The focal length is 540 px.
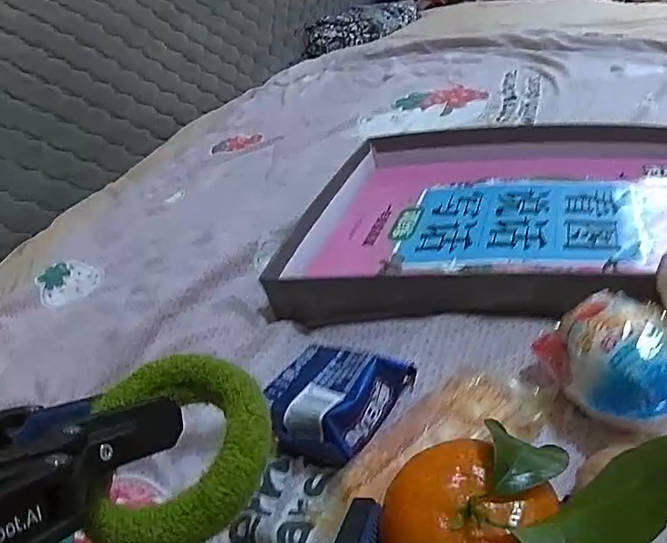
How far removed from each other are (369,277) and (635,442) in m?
0.168

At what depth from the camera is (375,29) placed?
1297mm

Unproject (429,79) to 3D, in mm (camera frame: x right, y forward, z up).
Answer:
(121, 722, 275)

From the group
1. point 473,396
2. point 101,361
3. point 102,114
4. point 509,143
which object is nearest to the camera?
point 473,396

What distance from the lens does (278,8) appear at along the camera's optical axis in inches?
49.41

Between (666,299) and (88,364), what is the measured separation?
37.0 centimetres

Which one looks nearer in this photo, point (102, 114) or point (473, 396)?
point (473, 396)

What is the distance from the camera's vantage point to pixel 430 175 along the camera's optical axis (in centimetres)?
45.9

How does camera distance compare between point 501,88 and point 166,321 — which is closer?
point 166,321

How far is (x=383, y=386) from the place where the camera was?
0.810 feet

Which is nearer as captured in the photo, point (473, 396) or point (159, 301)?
point (473, 396)

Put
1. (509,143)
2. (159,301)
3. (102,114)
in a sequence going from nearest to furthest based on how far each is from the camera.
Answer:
(159,301) → (509,143) → (102,114)

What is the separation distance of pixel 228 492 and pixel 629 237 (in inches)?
11.36

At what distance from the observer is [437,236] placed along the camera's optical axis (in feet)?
1.223

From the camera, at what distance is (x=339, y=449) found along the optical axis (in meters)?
0.220

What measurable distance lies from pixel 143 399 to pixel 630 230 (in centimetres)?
30.5

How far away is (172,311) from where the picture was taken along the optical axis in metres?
0.380

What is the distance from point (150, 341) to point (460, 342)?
217mm

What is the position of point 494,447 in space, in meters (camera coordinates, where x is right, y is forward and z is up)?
(0.033, 0.103, -0.036)

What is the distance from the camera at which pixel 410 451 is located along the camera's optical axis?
187 millimetres

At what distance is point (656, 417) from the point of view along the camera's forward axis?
0.163 metres

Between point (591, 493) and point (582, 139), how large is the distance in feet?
1.330

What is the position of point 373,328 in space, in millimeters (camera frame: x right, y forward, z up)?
(23, 306, -33)
